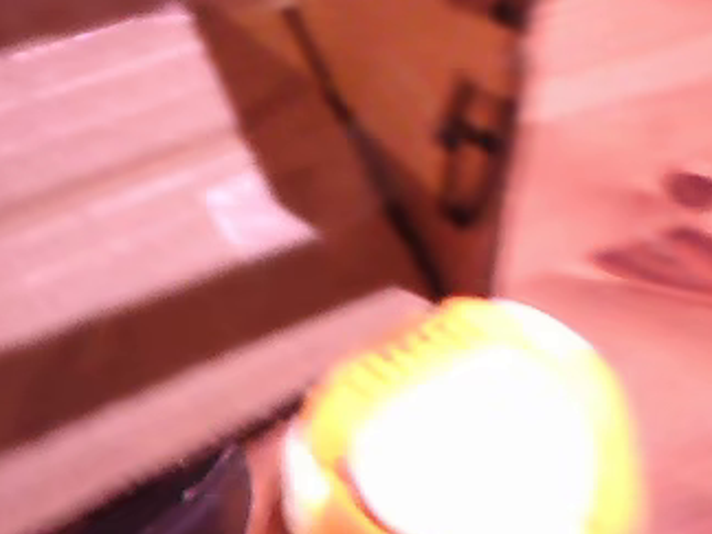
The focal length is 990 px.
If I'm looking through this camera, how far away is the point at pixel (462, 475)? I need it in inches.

Approximately 5.6 inches

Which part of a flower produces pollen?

The anther

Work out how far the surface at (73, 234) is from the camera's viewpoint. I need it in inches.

Approximately 8.0 inches

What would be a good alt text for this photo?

A blurry, pink-tinted close-up with a glaring rounded object in front of pale, flat-sided surfaces.

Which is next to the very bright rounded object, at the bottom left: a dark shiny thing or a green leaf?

A dark shiny thing

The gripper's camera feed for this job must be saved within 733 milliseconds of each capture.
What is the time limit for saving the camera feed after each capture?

The feed must be saved within 733 milliseconds of each capture.

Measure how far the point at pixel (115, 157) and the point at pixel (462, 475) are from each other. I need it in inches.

Approximately 4.4 inches

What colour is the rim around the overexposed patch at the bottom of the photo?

Yellow

